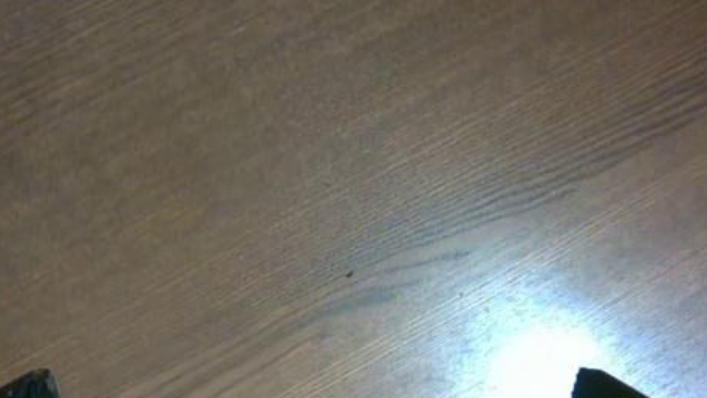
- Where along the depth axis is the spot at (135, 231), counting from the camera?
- Approximately 25.2 cm
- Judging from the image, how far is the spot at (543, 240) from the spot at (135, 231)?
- Approximately 23.3 cm
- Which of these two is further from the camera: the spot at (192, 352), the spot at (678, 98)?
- The spot at (678, 98)
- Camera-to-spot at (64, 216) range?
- Approximately 24.4 cm
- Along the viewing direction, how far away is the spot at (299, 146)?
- Approximately 27.2 cm
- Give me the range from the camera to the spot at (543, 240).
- Approximately 30.9 cm
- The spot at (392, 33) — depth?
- Approximately 28.2 cm
